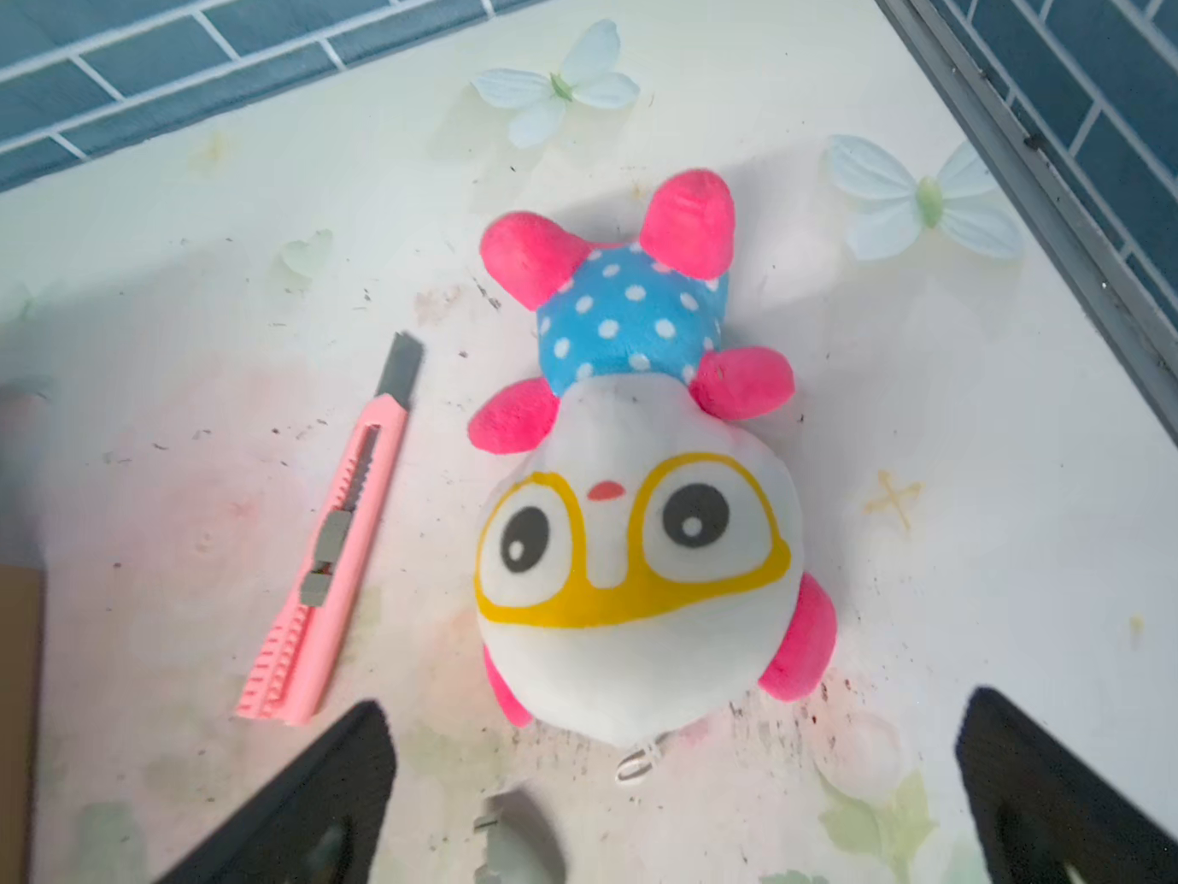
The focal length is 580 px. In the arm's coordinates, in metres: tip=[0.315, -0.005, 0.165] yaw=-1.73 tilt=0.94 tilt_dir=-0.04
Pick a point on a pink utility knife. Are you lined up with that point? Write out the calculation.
Pink utility knife: at (290, 672)
Where the gripper would land if lowered vertically: (711, 715)
Gap right in the picture: about -0.189 m
Gap up in the picture: about 0.015 m
Picture right, in the arm's axes = (cos(yaw), sin(yaw)) = (cos(-1.73), sin(-1.73)) = (-0.159, -0.987)
Picture up, in the arm's axes = (-sin(yaw), cos(yaw)) = (0.987, -0.159)
Move = gap right * picture right + gap up * picture up = -0.189 * (-0.159, -0.987) + 0.015 * (0.987, -0.159) = (0.045, 0.184) m
Target = tip + move = (0.315, -0.005) + (0.045, 0.184) = (0.360, 0.179) m
Length of the move = sqrt(0.045^2 + 0.184^2) = 0.189 m
Lined up (within 0.02 m)? 0.189 >= 0.02, so no
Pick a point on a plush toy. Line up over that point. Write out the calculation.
Plush toy: at (649, 600)
Where the gripper would land if lowered vertically: (711, 715)
Gap right in the picture: about -0.015 m
Gap up in the picture: about 0.029 m
Picture right, in the arm's axes = (cos(yaw), sin(yaw)) = (cos(-1.73), sin(-1.73)) = (-0.159, -0.987)
Picture up, in the arm's axes = (-sin(yaw), cos(yaw)) = (0.987, -0.159)
Move = gap right * picture right + gap up * picture up = -0.015 * (-0.159, -0.987) + 0.029 * (0.987, -0.159) = (0.031, 0.010) m
Target = tip + move = (0.315, -0.005) + (0.031, 0.010) = (0.346, 0.005) m
Length of the move = sqrt(0.031^2 + 0.010^2) = 0.033 m
Already lined up (within 0.02 m)? 0.033 >= 0.02, so no
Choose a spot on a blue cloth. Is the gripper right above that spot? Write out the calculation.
Blue cloth: at (632, 319)
Where the gripper would land if lowered vertically: (711, 715)
Gap right in the picture: about -0.024 m
Gap up in the picture: about 0.131 m
Picture right, in the arm's axes = (cos(yaw), sin(yaw)) = (cos(-1.73), sin(-1.73)) = (-0.159, -0.987)
Picture up, in the arm's axes = (-sin(yaw), cos(yaw)) = (0.987, -0.159)
Move = gap right * picture right + gap up * picture up = -0.024 * (-0.159, -0.987) + 0.131 * (0.987, -0.159) = (0.133, 0.003) m
Target = tip + move = (0.315, -0.005) + (0.133, 0.003) = (0.448, -0.002) m
Length of the move = sqrt(0.133^2 + 0.003^2) = 0.133 m
Lined up (within 0.02 m)? 0.133 >= 0.02, so no
